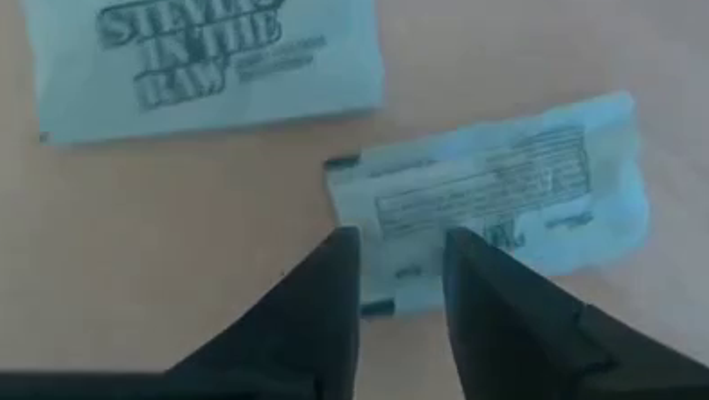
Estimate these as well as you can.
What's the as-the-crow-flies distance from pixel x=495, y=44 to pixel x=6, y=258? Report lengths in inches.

Roughly 3.7in.

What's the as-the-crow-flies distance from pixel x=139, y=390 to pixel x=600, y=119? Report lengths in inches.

Roughly 3.9in.

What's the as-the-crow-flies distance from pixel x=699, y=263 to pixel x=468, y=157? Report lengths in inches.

Roughly 2.0in.

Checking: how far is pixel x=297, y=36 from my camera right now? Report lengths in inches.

Roughly 4.0in.

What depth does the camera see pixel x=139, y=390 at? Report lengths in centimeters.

Roughly 3.5cm.

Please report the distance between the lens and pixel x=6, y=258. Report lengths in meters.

Roughly 0.101m.

